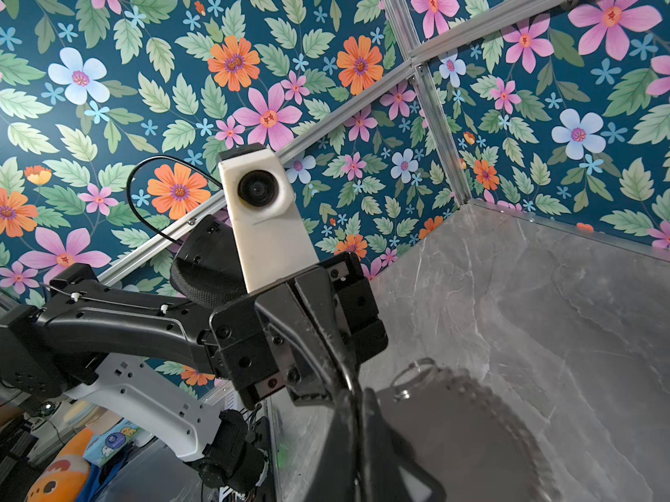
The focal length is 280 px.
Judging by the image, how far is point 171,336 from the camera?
28.6 cm

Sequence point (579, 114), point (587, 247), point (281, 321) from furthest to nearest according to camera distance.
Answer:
point (587, 247) → point (579, 114) → point (281, 321)

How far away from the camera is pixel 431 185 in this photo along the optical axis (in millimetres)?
834

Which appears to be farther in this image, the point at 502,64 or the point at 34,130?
the point at 34,130

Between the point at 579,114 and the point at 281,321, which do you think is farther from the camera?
the point at 579,114

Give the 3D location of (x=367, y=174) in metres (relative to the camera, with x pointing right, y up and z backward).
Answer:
(0.093, 0.200, -0.769)

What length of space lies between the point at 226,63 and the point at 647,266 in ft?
2.779

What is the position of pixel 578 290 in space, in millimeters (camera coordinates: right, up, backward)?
(411, -63, -447)

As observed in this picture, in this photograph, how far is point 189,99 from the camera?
1.993 ft

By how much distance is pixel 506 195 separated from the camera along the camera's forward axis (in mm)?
694

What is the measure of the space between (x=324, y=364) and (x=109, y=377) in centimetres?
40.2

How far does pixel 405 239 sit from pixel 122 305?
71.9cm

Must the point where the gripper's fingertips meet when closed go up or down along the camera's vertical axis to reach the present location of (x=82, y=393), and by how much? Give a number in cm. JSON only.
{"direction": "down", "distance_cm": 11.3}

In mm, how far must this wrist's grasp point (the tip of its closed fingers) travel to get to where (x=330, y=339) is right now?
34

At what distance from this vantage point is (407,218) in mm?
848

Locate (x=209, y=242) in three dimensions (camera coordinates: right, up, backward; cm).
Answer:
(-10.4, 0.7, -24.5)

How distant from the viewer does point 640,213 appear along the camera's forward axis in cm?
43.3

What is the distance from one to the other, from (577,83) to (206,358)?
2.056 feet

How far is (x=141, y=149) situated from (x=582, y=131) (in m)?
0.841

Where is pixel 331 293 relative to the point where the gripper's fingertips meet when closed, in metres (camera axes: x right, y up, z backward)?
(-0.007, 0.025, -0.063)

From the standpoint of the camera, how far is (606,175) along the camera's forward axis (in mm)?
450

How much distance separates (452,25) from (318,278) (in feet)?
2.095

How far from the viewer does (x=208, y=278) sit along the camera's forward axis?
0.243 meters

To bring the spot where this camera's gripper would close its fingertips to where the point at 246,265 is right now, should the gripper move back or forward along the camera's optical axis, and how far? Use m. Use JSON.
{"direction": "forward", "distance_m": 0.085}

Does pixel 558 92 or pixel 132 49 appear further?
pixel 132 49

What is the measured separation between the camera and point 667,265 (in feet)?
1.291

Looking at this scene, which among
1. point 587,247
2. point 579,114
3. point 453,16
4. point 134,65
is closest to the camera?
point 579,114
